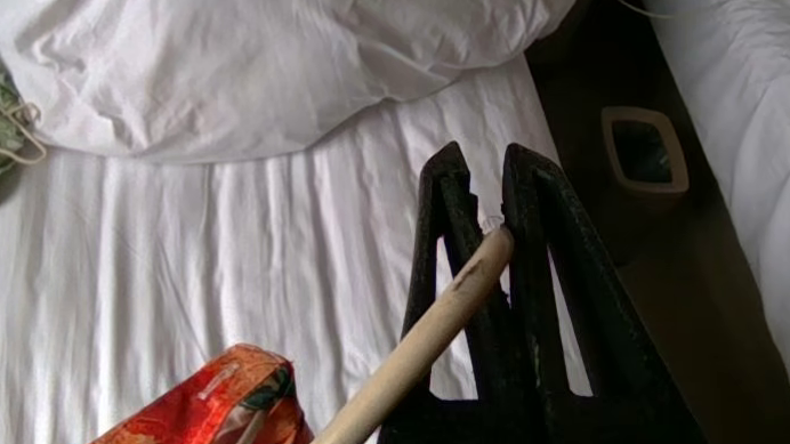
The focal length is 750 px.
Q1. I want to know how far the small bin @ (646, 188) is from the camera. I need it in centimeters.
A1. The camera is separated from the small bin @ (646, 188) by 142.8 cm.

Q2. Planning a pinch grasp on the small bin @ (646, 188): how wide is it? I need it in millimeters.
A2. Measured across, the small bin @ (646, 188) comes to 153 mm.

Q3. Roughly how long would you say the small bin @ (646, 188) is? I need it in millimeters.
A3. At its longest, the small bin @ (646, 188) measures roughly 293 mm.

